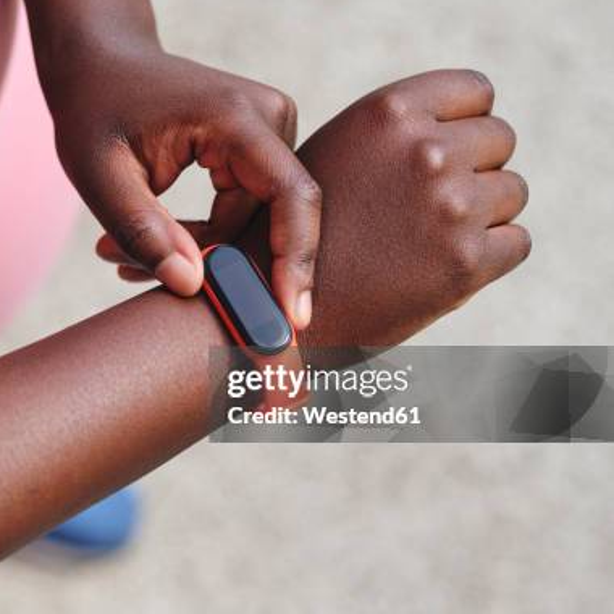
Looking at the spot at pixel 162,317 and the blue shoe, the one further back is the blue shoe.
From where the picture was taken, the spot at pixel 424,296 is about 109.8 cm away.
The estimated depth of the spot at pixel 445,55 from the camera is 209.8 cm.
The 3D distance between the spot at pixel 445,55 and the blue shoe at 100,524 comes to 68.3 cm.
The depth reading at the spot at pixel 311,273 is 109.1 cm.
